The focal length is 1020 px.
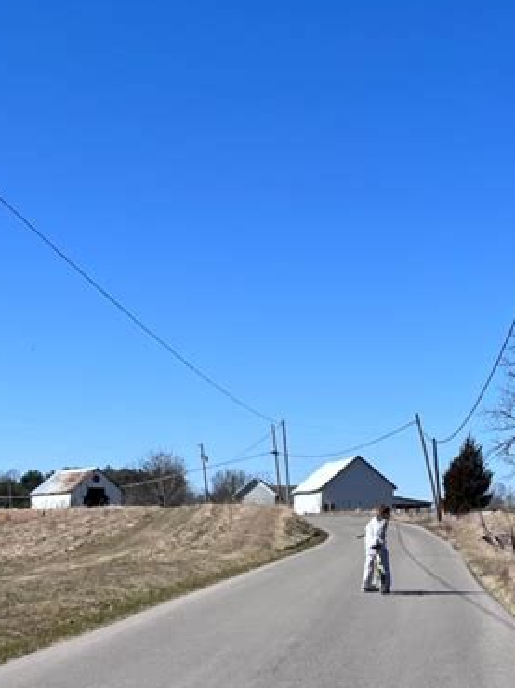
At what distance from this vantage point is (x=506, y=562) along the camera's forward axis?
26901 millimetres

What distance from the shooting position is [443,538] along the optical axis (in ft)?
178

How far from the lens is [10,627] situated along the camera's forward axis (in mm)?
14145

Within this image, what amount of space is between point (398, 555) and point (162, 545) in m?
13.7

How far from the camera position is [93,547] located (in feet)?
161

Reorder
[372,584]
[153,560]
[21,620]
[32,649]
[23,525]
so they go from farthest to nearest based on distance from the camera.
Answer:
[23,525] > [153,560] > [372,584] > [21,620] > [32,649]

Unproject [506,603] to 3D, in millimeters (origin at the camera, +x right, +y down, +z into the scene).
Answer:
(4444, 4640, 17882)

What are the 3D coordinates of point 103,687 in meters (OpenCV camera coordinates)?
(-1.40, 3.14, 9.39)

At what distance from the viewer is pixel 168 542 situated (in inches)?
1917

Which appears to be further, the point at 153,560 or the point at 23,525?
the point at 23,525

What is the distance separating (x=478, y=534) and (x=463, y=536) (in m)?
2.73

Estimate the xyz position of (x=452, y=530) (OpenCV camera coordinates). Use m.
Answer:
(11.12, 10.68, 57.36)

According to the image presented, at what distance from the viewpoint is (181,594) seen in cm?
2062

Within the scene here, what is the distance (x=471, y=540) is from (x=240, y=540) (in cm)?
1072

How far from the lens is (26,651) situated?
12.1 meters

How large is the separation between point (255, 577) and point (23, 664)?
15.3 meters

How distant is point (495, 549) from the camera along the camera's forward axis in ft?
113

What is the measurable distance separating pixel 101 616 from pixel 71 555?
29242 mm

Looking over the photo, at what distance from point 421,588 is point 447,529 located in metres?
41.4

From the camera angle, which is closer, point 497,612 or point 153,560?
point 497,612

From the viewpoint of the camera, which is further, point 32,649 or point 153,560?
point 153,560

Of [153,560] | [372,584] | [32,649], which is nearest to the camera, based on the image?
[32,649]

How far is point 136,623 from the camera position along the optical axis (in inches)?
590
